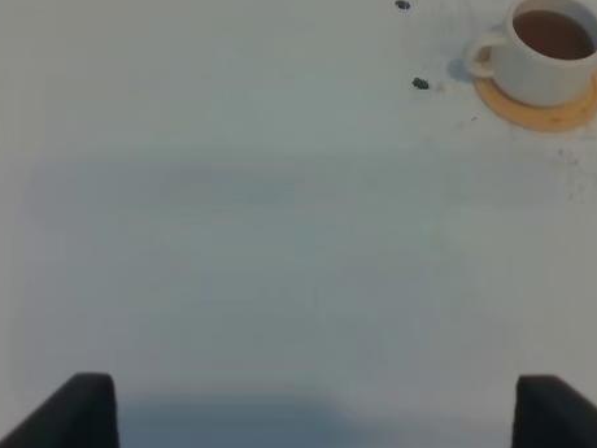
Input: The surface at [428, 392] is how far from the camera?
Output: 34.1 centimeters
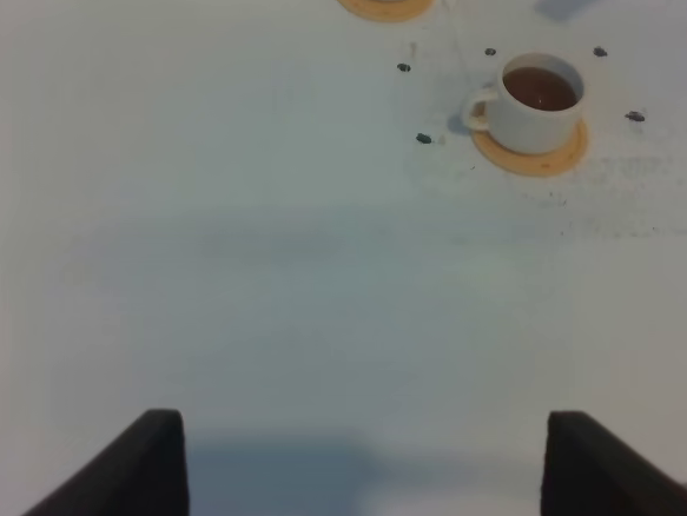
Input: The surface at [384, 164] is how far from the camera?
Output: 42.0 centimeters
